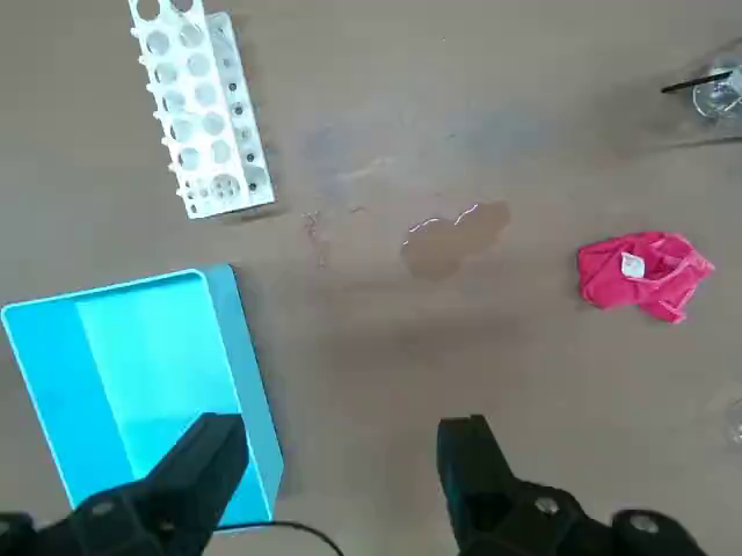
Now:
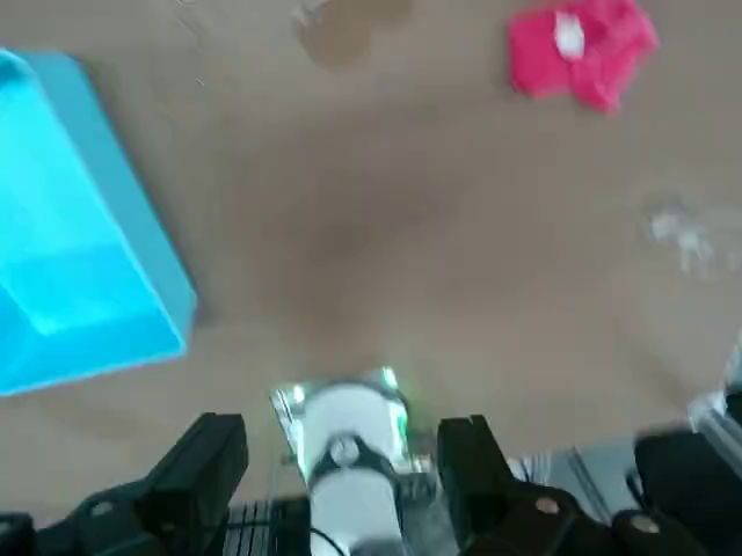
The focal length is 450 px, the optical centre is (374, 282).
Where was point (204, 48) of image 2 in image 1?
[327, 263]
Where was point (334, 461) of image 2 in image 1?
out of view
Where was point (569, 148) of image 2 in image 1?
[642, 354]
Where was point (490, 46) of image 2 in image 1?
[562, 269]
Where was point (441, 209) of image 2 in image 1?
[519, 403]
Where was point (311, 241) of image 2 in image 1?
[395, 424]
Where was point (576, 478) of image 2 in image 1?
out of view
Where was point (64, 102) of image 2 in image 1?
[220, 303]
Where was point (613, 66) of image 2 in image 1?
[676, 289]
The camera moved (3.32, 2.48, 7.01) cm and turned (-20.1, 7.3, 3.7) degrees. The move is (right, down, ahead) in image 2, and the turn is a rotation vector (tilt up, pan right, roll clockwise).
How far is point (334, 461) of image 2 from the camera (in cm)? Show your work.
Same point in image 1: out of view, so can't triangulate
Depth by eye ≈ 59.1 cm
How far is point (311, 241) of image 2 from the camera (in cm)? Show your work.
Same point in image 1: (395, 424)
Lens distortion: small
Corrected for the turn = (395, 424) rotated by (20.1, -7.3, -3.7) degrees = (341, 262)
Disparity in x = 341 - 311 = 30 px
Pixels from centre = 341 - 374 = -33 px
Depth = (focal length · move right - pixels from centre · move ahead) / disparity = (450 · 3.32 - (-33) · 7.01) / 30 = (1494 - (-231.33)) / 30 = 1725.33 / 30 = 57.5 cm
